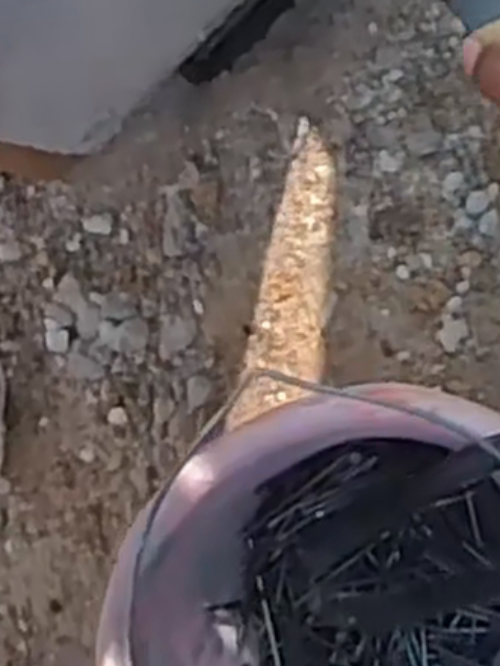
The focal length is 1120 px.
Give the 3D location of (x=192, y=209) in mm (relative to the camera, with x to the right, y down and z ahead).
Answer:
(-34, -76, 682)

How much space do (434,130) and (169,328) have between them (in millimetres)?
198

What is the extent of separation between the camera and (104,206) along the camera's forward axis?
0.705m

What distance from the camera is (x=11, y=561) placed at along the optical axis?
71.3 centimetres

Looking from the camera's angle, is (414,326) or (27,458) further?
(27,458)

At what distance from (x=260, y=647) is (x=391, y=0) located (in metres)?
0.375

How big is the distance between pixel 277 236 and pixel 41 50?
193 millimetres

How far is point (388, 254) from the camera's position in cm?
64.4

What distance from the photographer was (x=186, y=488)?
0.493 m

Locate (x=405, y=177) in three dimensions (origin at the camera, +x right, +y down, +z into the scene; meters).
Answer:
(0.090, -0.090, 0.641)

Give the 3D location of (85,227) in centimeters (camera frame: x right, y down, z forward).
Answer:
(-10.1, -6.7, 70.6)

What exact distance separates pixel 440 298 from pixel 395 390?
0.526ft

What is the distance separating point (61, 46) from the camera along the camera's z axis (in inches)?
21.32

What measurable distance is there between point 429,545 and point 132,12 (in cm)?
32.7

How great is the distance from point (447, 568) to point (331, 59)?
0.303m

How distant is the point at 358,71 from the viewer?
2.143 ft

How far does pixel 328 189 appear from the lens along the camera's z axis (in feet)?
2.148

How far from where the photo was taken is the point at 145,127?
2.301 feet

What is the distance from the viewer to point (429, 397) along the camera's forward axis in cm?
48.7
